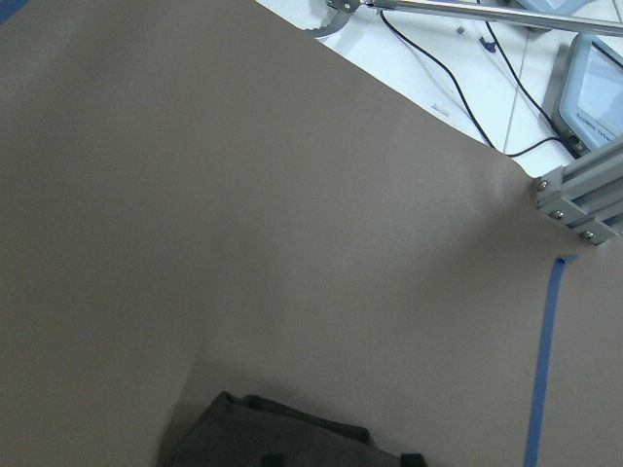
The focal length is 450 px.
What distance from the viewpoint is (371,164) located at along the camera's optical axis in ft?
1.025

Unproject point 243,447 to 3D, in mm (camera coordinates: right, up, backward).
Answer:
(-32, -100, -215)

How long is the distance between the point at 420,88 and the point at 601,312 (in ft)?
0.979

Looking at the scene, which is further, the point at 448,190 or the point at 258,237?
the point at 448,190

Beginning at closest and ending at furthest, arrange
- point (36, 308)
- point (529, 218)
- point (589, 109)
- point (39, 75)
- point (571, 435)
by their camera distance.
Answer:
point (36, 308) < point (39, 75) < point (571, 435) < point (529, 218) < point (589, 109)

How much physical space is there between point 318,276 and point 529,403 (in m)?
0.162

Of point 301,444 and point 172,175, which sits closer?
point 301,444

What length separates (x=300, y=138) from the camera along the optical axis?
0.297 metres

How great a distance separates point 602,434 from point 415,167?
223 mm

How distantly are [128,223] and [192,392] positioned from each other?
9.2 cm

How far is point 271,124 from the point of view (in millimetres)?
293

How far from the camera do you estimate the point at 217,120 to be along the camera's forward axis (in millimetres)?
278

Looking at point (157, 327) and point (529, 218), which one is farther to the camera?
point (529, 218)

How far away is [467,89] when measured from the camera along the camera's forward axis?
1.787 ft

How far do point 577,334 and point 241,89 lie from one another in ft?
0.966

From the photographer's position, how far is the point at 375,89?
33.9cm

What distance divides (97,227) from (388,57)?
396 mm

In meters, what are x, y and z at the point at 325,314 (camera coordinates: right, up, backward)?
(0.008, -0.045, -0.260)

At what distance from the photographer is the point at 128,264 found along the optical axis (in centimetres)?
22.9

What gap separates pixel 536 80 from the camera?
609 mm

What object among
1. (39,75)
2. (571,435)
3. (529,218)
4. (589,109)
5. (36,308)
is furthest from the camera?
(589,109)

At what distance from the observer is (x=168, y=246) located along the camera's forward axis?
239 mm

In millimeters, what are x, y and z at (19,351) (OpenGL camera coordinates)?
(-128, -51, -198)
